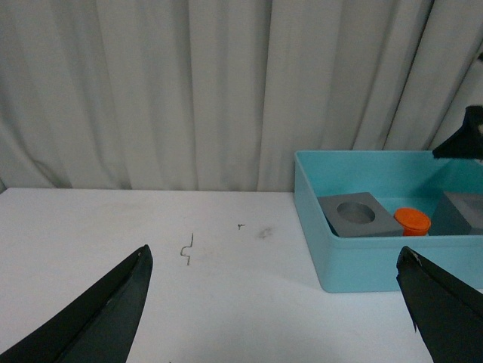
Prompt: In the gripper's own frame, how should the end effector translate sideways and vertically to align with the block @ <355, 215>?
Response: right 15.3 centimetres, down 17.9 centimetres

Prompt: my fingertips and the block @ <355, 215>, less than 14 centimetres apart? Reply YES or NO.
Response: NO

